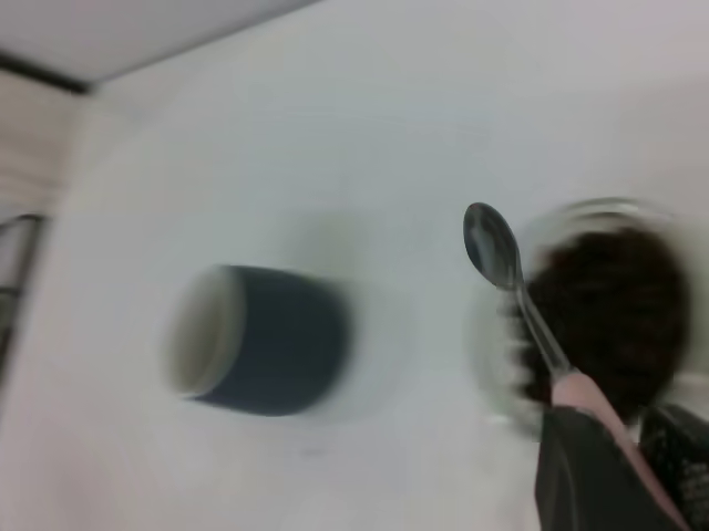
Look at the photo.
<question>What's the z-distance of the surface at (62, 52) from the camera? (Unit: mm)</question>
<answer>844 mm</answer>
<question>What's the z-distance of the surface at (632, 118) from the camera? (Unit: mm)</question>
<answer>315 mm</answer>
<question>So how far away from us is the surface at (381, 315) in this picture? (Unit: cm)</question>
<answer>40.9 cm</answer>
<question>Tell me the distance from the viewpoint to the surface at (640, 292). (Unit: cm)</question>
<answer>22.7 cm</answer>
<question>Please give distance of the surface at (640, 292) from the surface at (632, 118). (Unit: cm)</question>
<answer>12.2 cm</answer>
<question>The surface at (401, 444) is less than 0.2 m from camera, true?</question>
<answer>Nope</answer>
